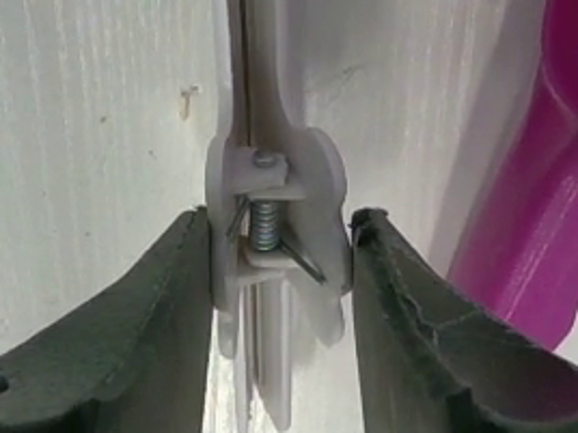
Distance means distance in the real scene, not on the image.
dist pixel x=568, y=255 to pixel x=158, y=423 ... 101 mm
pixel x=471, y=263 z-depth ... 185 mm
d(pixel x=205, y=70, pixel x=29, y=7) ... 35 mm
